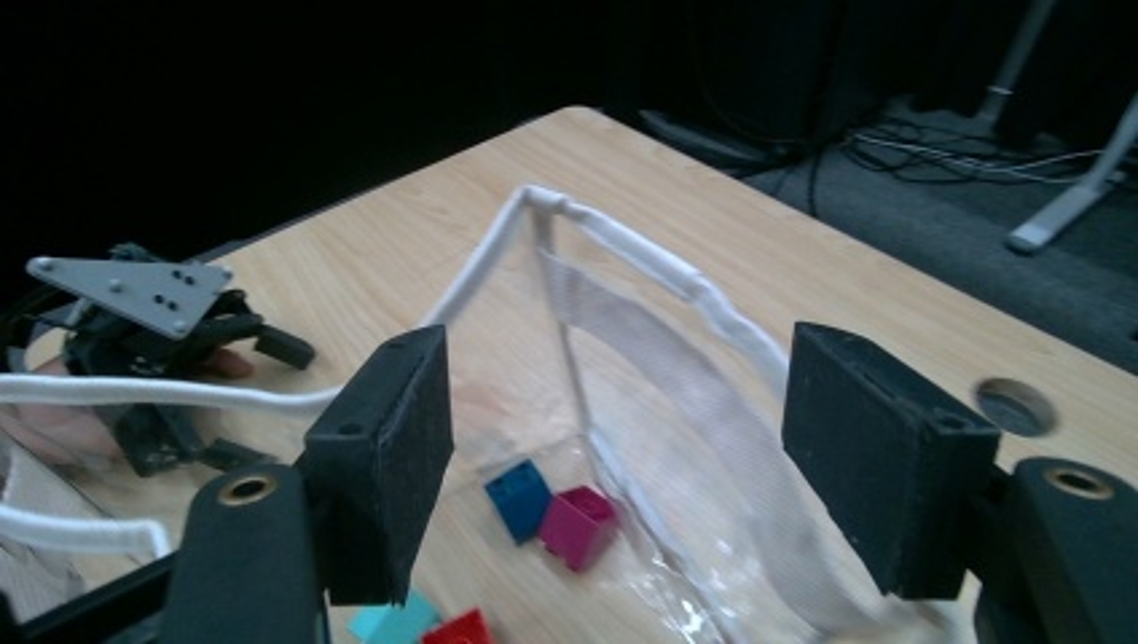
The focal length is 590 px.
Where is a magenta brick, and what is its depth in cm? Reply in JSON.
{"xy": [578, 524], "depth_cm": 31.0}
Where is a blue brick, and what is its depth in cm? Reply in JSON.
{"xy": [519, 492], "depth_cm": 32.5}
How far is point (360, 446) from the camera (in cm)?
6.3
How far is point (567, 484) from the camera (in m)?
0.362
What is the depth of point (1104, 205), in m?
1.581
